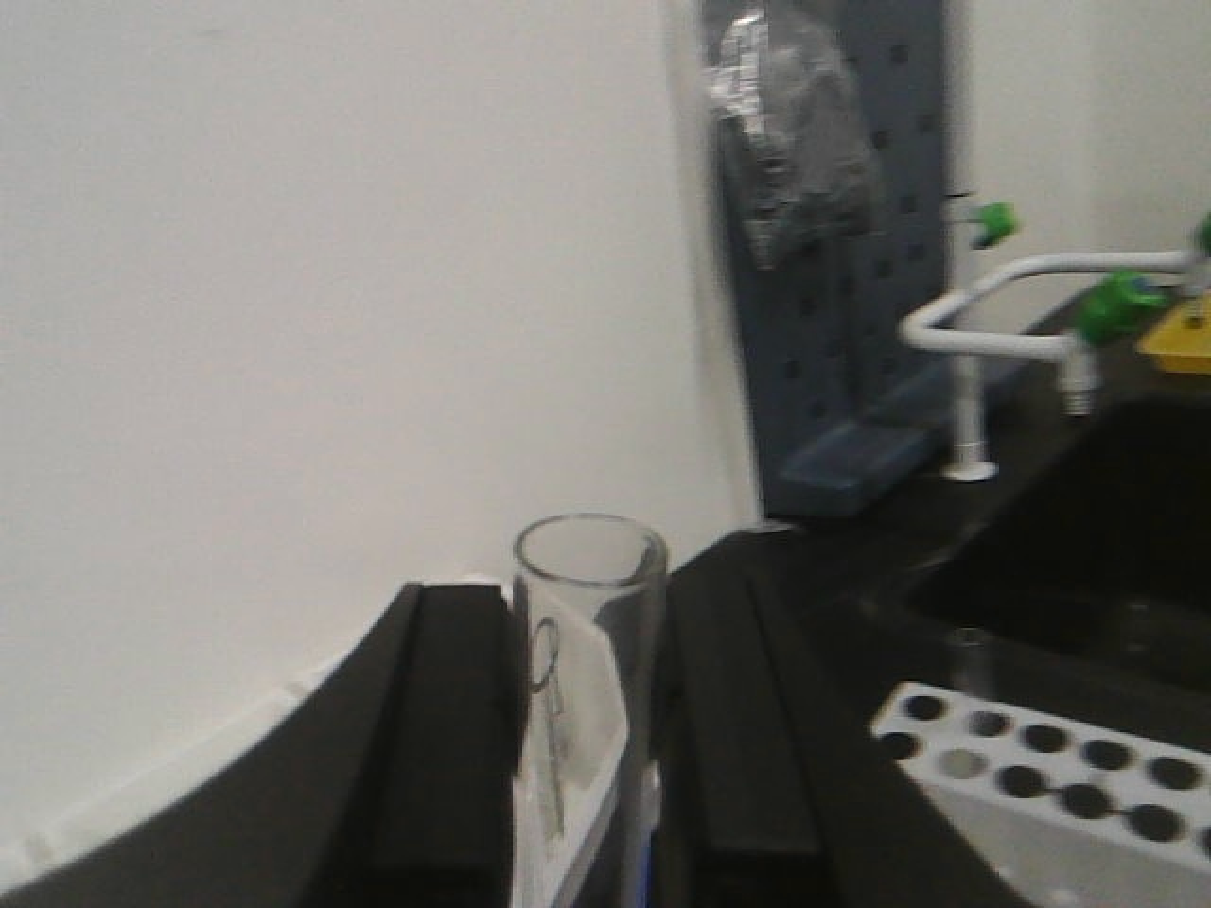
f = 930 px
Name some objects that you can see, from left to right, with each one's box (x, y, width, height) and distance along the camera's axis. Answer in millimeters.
crumpled clear plastic bag: [704, 0, 178, 269]; 816 mm
dark gray pegboard: [721, 0, 227, 516]; 1027 mm
white lab faucet: [899, 244, 308, 238]; 841 mm
black sink: [906, 399, 305, 295]; 1058 mm
yellow plastic object: [1137, 295, 74, 80]; 1130 mm

